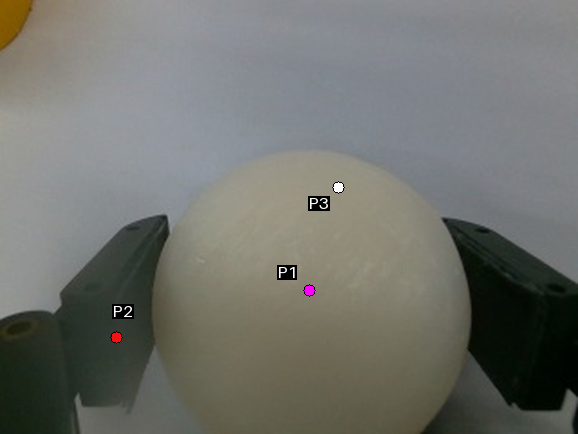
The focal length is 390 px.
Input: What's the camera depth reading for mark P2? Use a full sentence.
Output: Mark P2 lies at roughly 65 millimetres from the camera.
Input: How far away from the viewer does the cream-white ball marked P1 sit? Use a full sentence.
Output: The image puts the cream-white ball marked P1 at a depth of 70 millimetres.
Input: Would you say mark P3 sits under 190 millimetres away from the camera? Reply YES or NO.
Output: YES
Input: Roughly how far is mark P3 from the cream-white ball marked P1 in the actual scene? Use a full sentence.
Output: Mark P3 and the cream-white ball marked P1 sit about 22 millimetres from each other.
